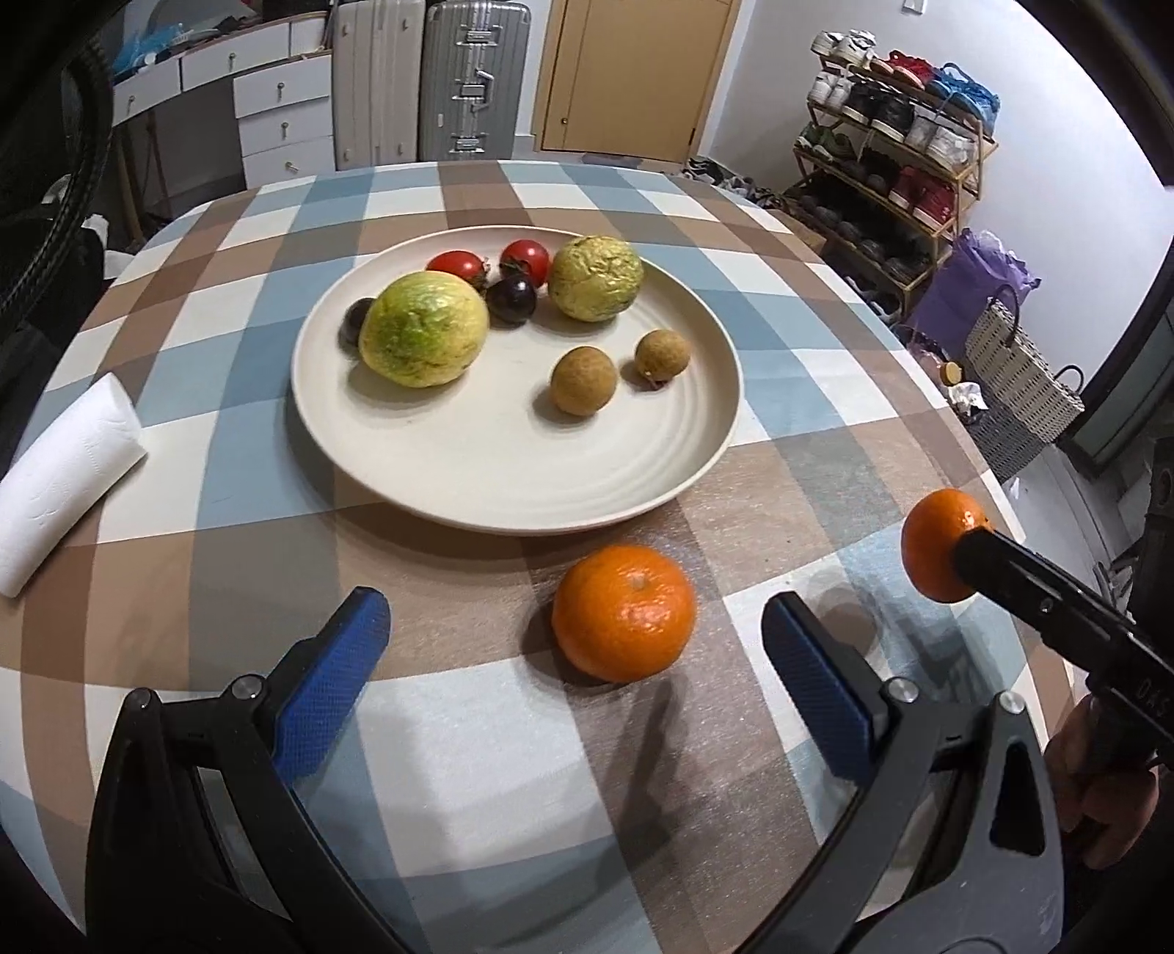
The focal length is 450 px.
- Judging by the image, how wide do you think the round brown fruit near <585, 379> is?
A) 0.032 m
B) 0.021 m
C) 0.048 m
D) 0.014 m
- A
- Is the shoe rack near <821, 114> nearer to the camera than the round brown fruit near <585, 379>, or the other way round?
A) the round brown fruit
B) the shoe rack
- A
